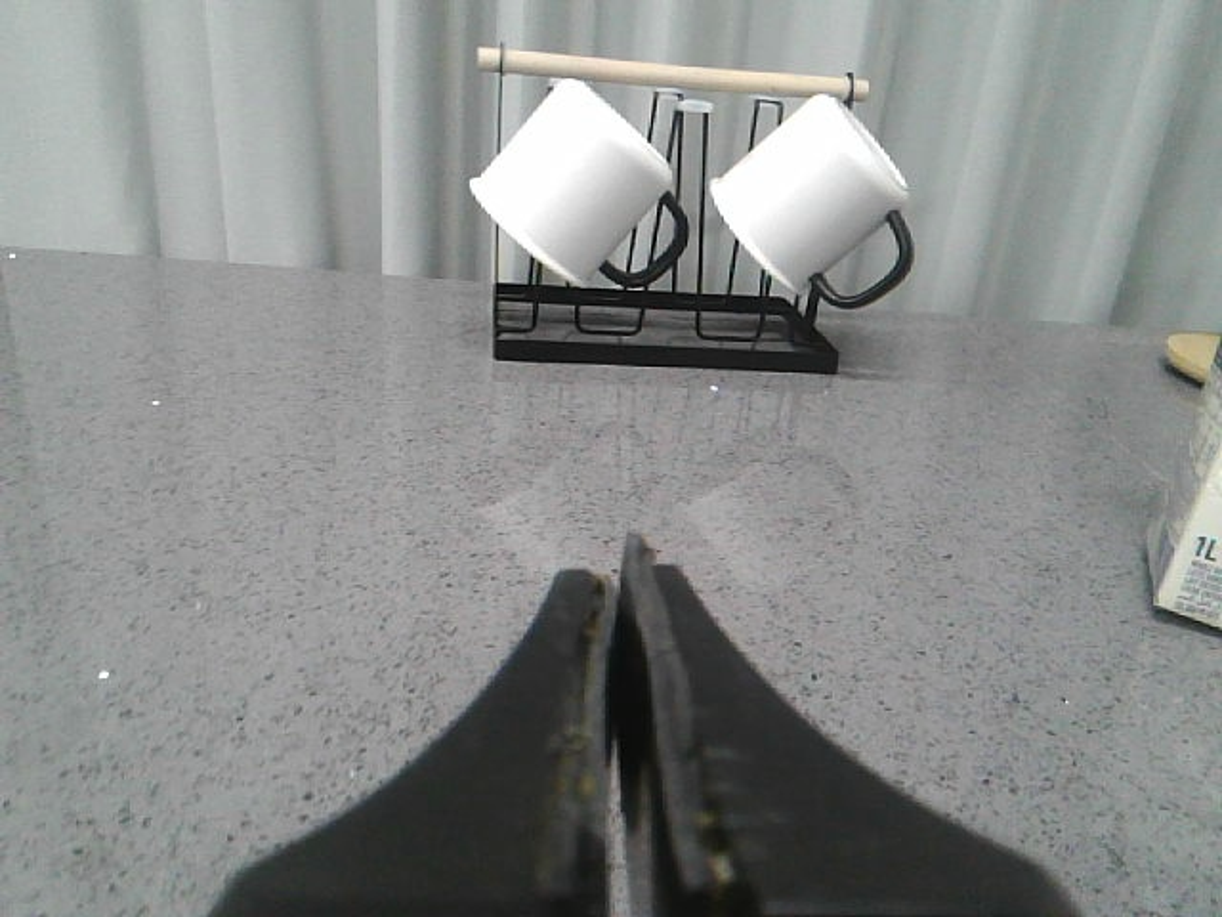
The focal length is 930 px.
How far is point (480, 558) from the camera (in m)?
0.380
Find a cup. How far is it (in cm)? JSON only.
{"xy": [575, 180], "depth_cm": 52.9}
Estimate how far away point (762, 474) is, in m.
0.473
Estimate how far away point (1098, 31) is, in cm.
73.3
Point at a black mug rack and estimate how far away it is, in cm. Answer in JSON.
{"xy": [711, 325], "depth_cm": 68.9}
